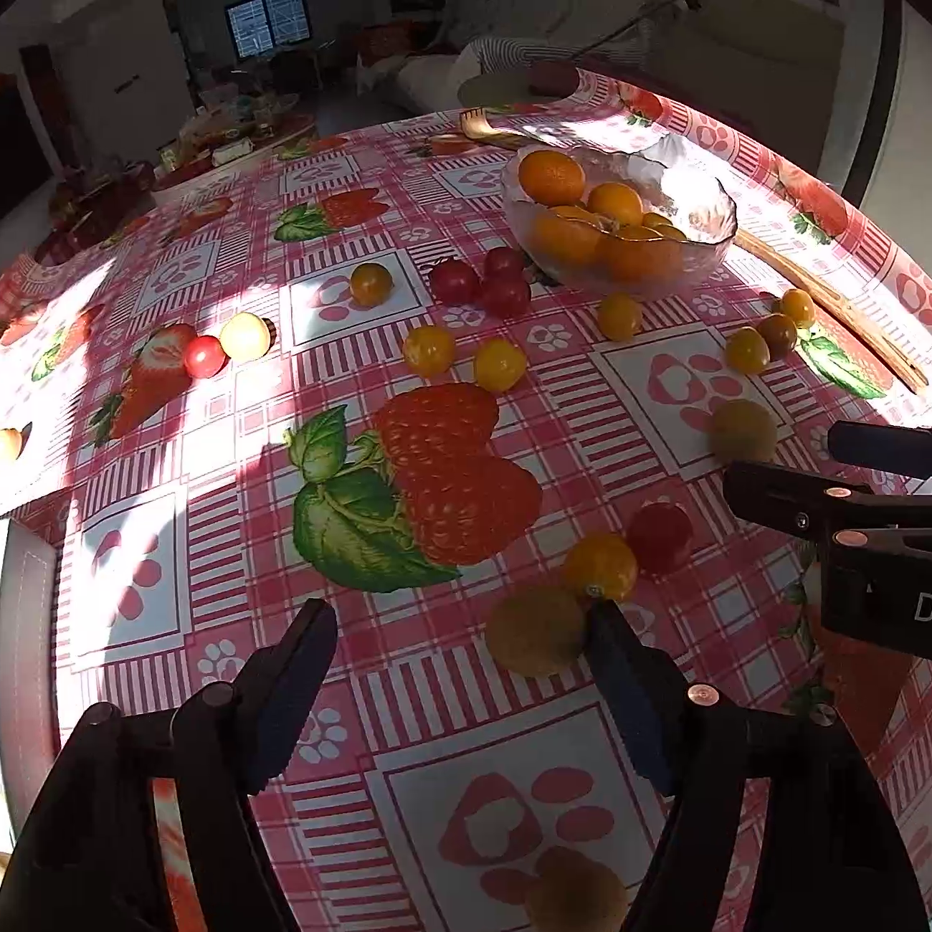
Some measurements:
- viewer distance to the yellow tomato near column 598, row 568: 11 cm
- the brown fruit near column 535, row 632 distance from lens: 11 cm
